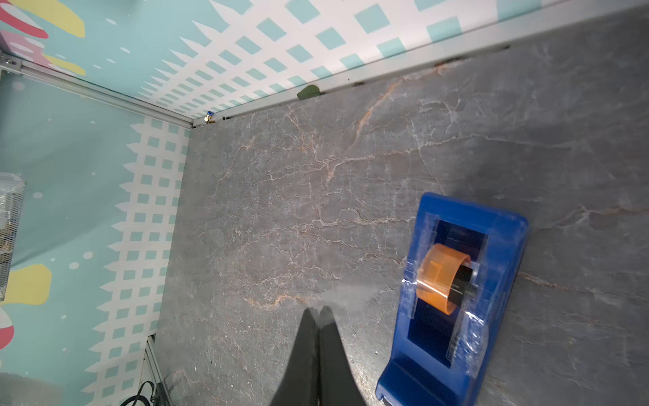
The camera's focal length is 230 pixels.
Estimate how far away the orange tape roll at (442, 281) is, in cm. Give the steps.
Real size ≈ 3.7 cm
Edge pixels: (431, 304), (450, 248)
Apparent size = √((450 - 431)² + (304 - 248)²) = 59 px
Depth = focal length · real size / apparent size = 230 · 3.7 / 59 = 14.4 cm
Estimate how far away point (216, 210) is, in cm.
54.8
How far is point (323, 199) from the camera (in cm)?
31.5
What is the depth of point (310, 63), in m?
0.355
